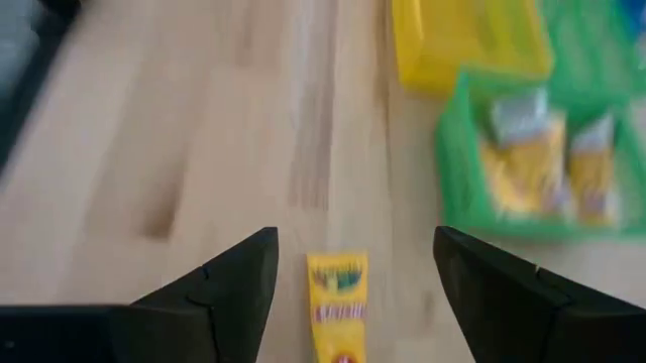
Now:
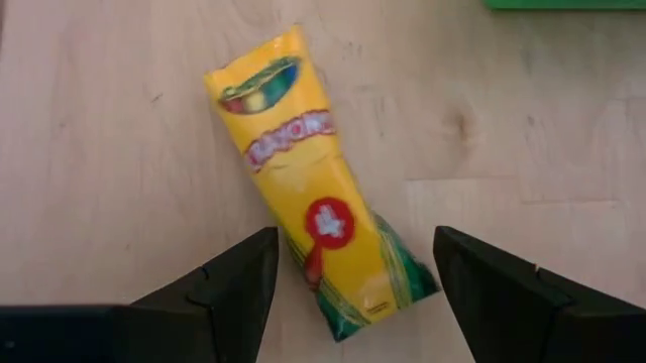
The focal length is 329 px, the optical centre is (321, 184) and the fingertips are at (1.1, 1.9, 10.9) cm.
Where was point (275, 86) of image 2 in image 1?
[344, 279]
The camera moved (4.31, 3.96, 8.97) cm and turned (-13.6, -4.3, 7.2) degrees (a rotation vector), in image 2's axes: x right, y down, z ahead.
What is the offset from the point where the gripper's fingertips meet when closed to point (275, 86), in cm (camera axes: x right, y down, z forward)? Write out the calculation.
Same point in image 1: (344, 279)
Lens distortion: small
Corrected for the turn = (344, 279) rotated by (13.6, 4.3, -7.2) degrees = (374, 194)
Disparity in y = 194 - 86 = 108 px
Pixels from centre = 194 - 184 = 10 px
Depth = (focal length · move down - pixels from centre · move ahead) / disparity = (329 · 3.96 - 10 · 8.97) / 108 = (1302.84 - 89.7) / 108 = 1213.14 / 108 = 11.2 cm
Right of the camera = (x - centre x) · depth / focal length = (275 - 321) · 11.2 / 329 = -1.6 cm
Down from the camera = (y - centre y) · depth / focal length = (86 - 184) · 11.2 / 329 = -3.3 cm
From the fingertips = (right, down, depth) - fingertips = (-1.6, -3.3, 11.2) - (1.1, 1.9, 10.9) = (-2.7, -5.2, 0.3) cm
Between the fingers? no
